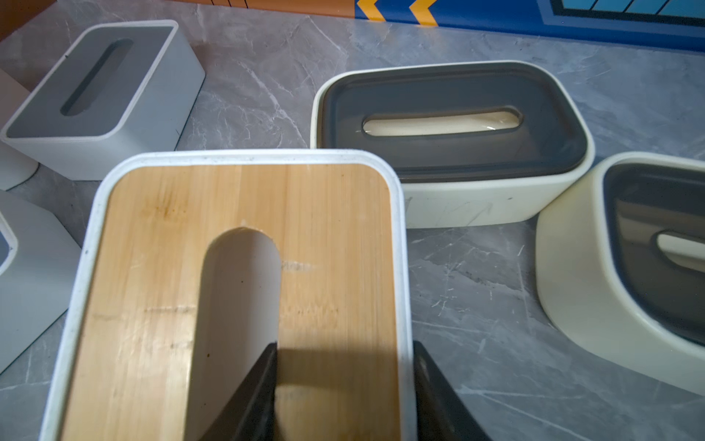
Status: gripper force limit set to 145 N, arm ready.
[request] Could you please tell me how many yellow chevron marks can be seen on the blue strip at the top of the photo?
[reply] Two yellow chevrons.
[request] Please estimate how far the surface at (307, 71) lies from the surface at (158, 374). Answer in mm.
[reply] 345 mm
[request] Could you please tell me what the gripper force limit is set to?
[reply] The gripper force limit is set to 145 N.
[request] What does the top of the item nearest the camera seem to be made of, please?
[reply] It seems to be made of a light wood such as bamboo.
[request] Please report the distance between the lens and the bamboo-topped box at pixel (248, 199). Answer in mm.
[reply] 106 mm
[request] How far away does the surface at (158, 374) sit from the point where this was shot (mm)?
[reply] 90 mm
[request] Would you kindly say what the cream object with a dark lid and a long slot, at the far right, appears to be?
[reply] It appears to be a tissue box.
